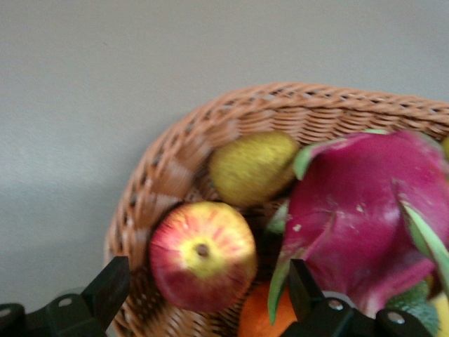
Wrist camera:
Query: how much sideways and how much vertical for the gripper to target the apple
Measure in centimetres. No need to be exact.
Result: left 0 cm; up 1 cm
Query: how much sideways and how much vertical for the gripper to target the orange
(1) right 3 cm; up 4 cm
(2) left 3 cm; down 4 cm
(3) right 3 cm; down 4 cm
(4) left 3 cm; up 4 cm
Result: (3)
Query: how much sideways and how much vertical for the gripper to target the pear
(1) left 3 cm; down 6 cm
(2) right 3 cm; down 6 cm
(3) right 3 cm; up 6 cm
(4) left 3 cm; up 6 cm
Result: (3)
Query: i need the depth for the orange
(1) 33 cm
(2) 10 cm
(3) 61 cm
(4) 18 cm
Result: (4)
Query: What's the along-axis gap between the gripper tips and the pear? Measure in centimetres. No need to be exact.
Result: 2 cm
